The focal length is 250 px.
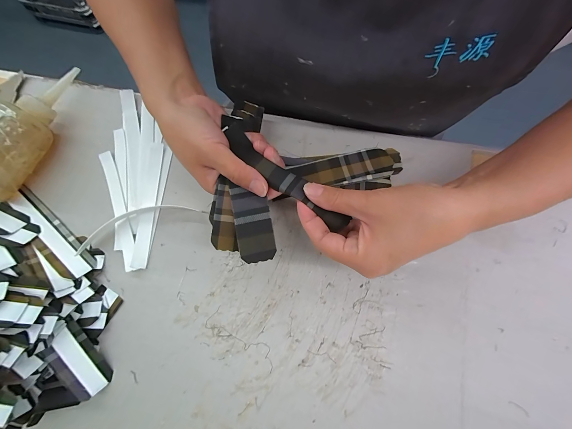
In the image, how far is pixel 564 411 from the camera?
24.3cm

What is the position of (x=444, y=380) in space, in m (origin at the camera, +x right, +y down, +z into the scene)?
(0.160, 0.167, 0.251)

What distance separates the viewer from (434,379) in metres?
0.252

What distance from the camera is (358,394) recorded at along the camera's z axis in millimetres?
247

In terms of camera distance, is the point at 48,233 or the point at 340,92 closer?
the point at 340,92

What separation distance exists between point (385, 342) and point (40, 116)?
43.8cm

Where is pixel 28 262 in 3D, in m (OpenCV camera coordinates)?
(-0.260, 0.048, 0.251)

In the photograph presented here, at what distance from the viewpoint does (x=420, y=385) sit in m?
0.250

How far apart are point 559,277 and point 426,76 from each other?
0.271m

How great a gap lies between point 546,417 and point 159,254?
16.82 inches

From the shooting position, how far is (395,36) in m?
0.174

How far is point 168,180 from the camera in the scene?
29.0 cm

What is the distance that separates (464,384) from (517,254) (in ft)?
0.488

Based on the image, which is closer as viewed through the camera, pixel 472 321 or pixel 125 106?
pixel 472 321

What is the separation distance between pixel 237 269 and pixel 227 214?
0.265 feet

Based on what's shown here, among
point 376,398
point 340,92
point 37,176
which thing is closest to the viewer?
point 340,92

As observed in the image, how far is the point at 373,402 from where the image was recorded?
0.246m

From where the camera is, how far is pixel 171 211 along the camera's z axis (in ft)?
0.933

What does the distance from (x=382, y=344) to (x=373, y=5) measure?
290 mm

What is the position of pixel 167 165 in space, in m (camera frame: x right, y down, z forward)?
(-0.139, -0.058, 0.292)

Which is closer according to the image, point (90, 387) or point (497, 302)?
point (90, 387)

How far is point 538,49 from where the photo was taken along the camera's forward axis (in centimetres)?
16.1

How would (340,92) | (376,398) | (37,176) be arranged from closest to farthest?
(340,92), (376,398), (37,176)
